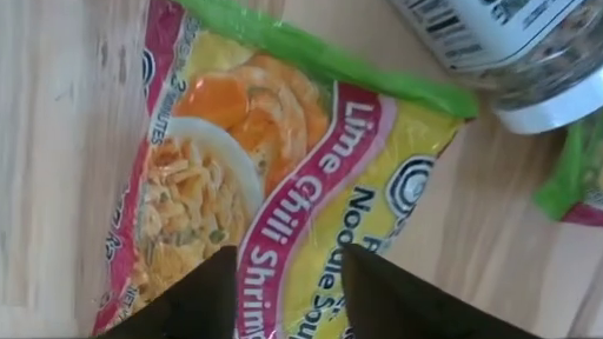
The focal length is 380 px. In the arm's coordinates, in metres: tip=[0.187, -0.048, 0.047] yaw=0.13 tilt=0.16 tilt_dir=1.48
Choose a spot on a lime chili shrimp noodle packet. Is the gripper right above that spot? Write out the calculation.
Lime chili shrimp noodle packet: pixel (270, 204)
Spot straight below the gripper: (285, 232)
Offset right in the image ≈ -0.006 m
Offset up in the image ≈ 0.011 m
Image right, in the arm's axes = (cos(yaw), sin(yaw)) = (cos(0.13), sin(0.13)) = (0.992, 0.130)
Image up, in the arm's axes = (-sin(yaw), cos(yaw)) = (-0.130, 0.992)
Move = offset right × image right + offset up × image up = -0.006 × (0.992, 0.130) + 0.011 × (-0.130, 0.992) = (-0.007, 0.010) m
New position = tip + move = (0.187, -0.048) + (-0.007, 0.010) = (0.180, -0.038) m
Distance to move = √((-0.007)² + 0.010²) = 0.012 m
Lined up (within 0.02 m)? 0.012 < 0.02, so yes
